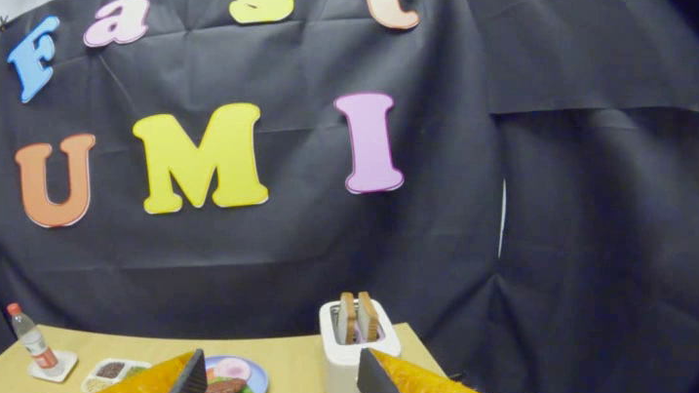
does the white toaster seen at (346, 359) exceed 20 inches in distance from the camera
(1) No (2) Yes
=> (1)
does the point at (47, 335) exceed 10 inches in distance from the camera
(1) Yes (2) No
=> (1)
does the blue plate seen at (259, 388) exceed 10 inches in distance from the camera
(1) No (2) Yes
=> (2)
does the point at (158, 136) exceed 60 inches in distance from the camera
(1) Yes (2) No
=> (2)
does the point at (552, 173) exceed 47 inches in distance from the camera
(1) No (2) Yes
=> (1)
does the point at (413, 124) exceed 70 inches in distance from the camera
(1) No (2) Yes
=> (1)
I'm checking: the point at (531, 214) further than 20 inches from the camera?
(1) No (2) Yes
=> (2)
